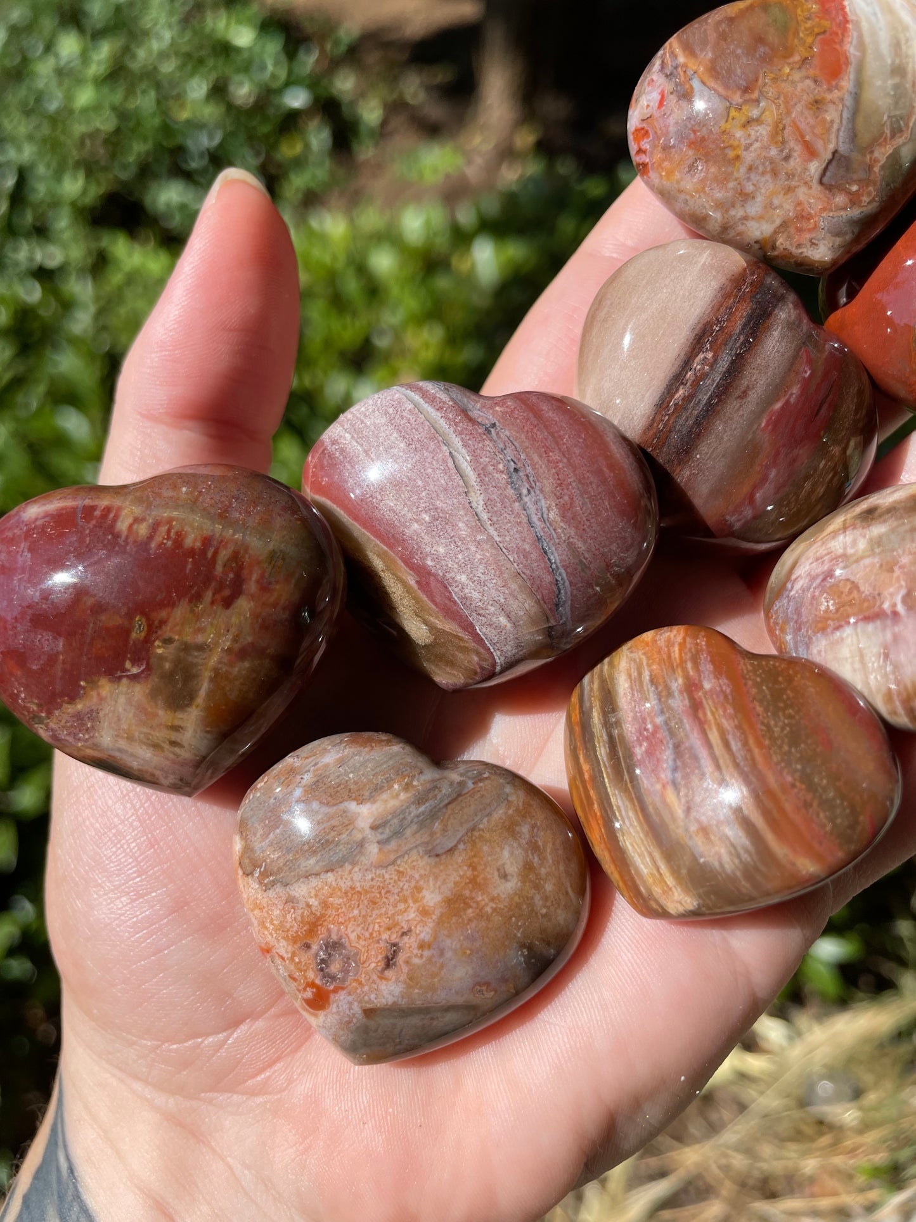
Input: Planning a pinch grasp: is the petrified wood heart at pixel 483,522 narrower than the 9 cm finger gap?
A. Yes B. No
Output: A
